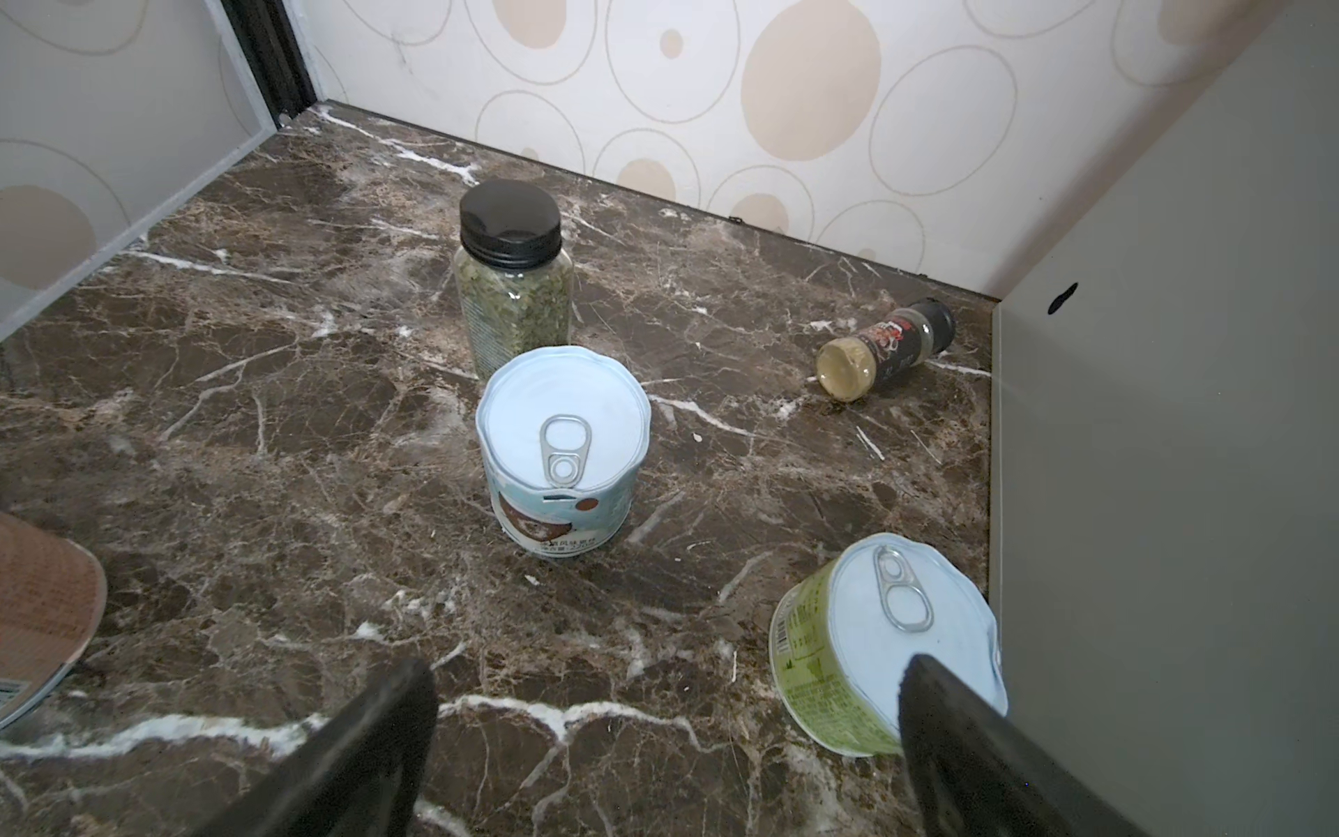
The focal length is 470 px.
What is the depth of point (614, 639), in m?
0.218
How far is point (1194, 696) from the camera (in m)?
0.156
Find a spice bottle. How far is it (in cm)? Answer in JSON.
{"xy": [858, 361], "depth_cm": 30.0}
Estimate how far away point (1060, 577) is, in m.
0.227
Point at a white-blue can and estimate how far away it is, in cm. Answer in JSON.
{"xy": [565, 408], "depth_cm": 20.7}
